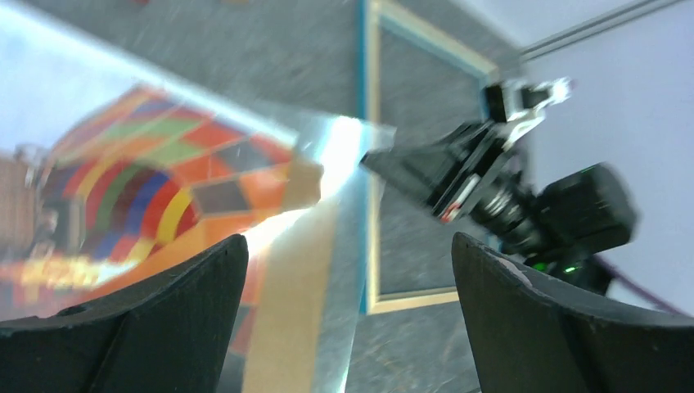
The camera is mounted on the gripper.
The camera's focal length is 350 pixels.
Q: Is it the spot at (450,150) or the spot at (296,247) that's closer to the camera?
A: The spot at (450,150).
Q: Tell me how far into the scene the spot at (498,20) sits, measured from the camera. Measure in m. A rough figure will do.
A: 0.76 m.
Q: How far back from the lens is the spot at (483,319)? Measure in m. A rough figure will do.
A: 0.11 m.
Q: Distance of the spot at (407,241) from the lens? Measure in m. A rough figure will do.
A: 0.52 m.
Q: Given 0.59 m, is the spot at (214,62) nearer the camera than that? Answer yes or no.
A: Yes.
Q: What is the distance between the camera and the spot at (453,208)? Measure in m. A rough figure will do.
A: 0.32 m.
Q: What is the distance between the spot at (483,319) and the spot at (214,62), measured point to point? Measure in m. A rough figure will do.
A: 0.36 m.
